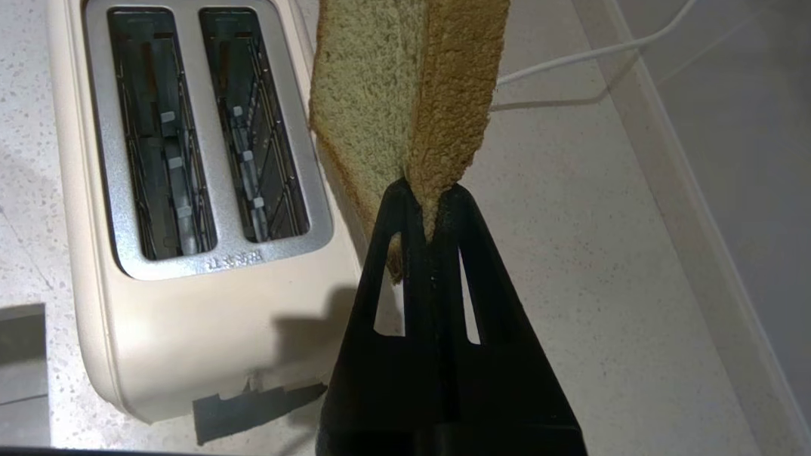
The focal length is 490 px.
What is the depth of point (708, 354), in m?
0.516
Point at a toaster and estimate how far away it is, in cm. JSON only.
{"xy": [216, 251], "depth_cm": 21.5}
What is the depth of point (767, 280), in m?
0.485
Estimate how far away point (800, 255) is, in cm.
45.7
